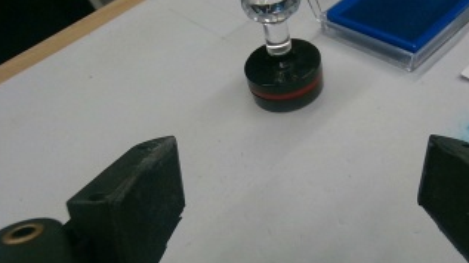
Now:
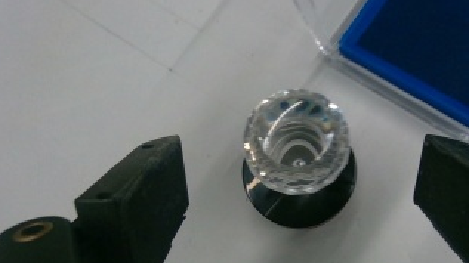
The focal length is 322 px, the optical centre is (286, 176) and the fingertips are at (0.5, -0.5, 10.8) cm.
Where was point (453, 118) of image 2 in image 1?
[397, 46]
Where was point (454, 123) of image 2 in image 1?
[399, 50]
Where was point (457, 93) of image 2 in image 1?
[402, 33]
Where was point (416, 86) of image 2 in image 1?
[374, 30]
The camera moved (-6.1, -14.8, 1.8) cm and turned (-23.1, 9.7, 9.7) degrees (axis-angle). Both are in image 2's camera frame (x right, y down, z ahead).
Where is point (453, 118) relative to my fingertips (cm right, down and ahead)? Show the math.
Same point in image 1: (397, 46)
Lens distortion: small
Without the rotation = (397, 46) rotated by (23.1, -9.7, -9.7) degrees = (321, -154)
Shift in y = -154 - 118 = -272 px
Pixels from centre = -154 - 176 = -330 px
Depth = (focal length * move down - pixels from centre * move ahead) / shift = (322 * (-14.8) - (-330) * 1.8) / (-272) = (-4765.6 - (-594)) / (-272) = -4171.6 / (-272) = 15.3 cm
Right of the camera = (x - centre x) * depth / focal length = (453 - 286) * 15.3 / 322 = 7.9 cm
Down from the camera = (y - centre y) * depth / focal length = (118 - 176) * 15.3 / 322 = -2.8 cm
Offset = (right, down, depth) - fingertips = (7.9, -2.8, 15.3) - (0.5, -0.5, 10.8) = (7.4, -2.3, 4.5) cm
Between the fingers? no
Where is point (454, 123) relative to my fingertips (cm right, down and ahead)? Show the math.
Same point in image 1: (399, 50)
Lens distortion: small
Without the rotation = (399, 50) rotated by (23.1, -9.7, -9.7) degrees = (324, -148)
Shift in y = -148 - 123 = -271 px
Pixels from centre = -148 - 176 = -324 px
Depth = (focal length * move down - pixels from centre * move ahead) / shift = (322 * (-14.8) - (-324) * 1.8) / (-271) = (-4765.6 - (-583.2)) / (-271) = -4182.4 / (-271) = 15.4 cm
Right of the camera = (x - centre x) * depth / focal length = (454 - 286) * 15.4 / 322 = 8.0 cm
Down from the camera = (y - centre y) * depth / focal length = (123 - 176) * 15.4 / 322 = -2.5 cm
Offset = (right, down, depth) - fingertips = (8.0, -2.5, 15.4) - (0.5, -0.5, 10.8) = (7.5, -2.0, 4.6) cm
Between the fingers? no
